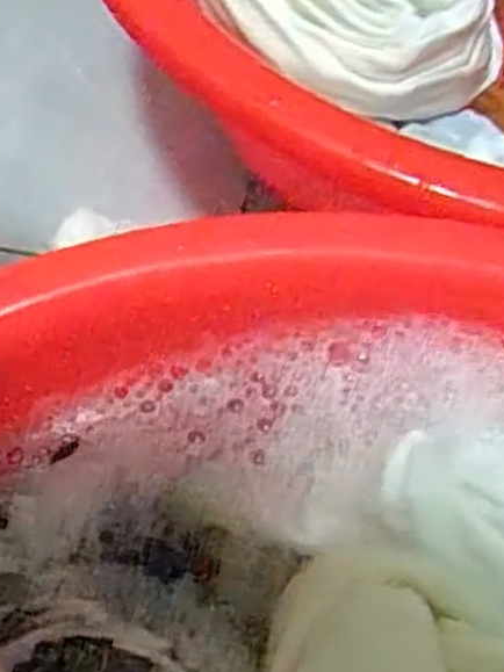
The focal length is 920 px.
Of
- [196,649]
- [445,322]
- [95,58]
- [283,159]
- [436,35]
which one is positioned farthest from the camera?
[95,58]

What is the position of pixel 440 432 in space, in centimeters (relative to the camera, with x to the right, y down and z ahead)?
(6.4, 3.3, 31.2)

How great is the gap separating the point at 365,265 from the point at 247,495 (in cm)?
9.2

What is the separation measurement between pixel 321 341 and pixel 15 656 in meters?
0.148

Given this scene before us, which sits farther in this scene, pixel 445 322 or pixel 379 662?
pixel 445 322

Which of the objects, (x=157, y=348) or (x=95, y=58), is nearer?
(x=157, y=348)

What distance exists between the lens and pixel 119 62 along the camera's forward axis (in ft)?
1.755

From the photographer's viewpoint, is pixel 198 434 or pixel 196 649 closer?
pixel 196 649

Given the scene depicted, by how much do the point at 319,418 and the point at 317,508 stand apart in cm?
3.5

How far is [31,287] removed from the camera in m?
0.317

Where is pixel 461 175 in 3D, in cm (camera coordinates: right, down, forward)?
(7.6, -5.8, 33.5)

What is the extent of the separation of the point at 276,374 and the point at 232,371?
0.016 meters

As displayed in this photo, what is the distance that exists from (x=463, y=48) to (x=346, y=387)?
0.190m

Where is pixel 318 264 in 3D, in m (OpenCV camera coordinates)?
(0.024, -0.026, 0.328)

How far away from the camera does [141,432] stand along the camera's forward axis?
337 millimetres

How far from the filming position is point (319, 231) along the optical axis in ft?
1.070

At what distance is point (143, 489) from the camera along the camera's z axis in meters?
0.330

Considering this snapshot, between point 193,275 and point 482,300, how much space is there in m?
0.103

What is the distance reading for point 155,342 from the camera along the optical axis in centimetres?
33.7

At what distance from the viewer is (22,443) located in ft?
1.090

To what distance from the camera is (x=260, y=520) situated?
12.56 inches

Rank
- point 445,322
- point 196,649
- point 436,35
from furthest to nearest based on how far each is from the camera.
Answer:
1. point 436,35
2. point 445,322
3. point 196,649

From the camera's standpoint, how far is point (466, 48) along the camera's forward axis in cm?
42.8
